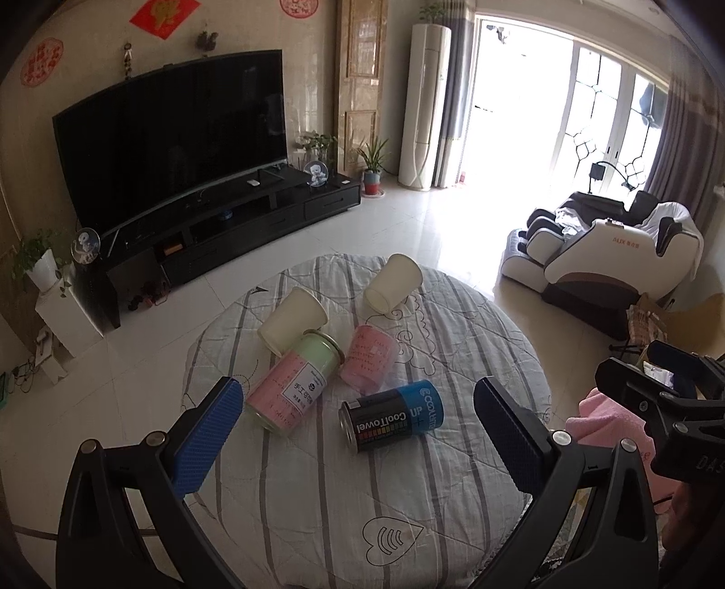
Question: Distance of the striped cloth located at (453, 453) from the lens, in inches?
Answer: about 11.8 in

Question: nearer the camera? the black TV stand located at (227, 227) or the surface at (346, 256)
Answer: the surface at (346, 256)

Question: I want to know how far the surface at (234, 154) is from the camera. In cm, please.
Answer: about 147.3 cm

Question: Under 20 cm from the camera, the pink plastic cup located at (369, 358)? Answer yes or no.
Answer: no

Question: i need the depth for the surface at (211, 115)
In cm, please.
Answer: about 120.4 cm

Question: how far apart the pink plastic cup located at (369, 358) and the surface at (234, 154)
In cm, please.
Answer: about 168.9 cm

